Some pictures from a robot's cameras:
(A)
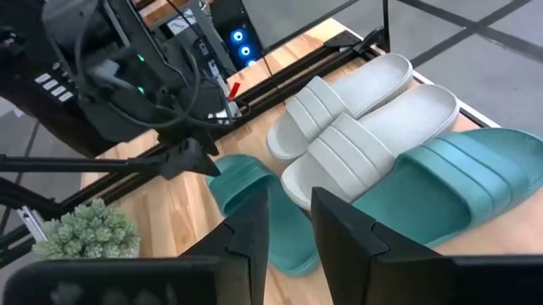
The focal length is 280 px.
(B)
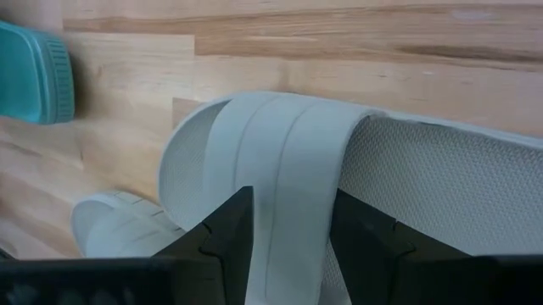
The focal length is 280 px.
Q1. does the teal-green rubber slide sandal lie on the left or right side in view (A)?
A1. Right.

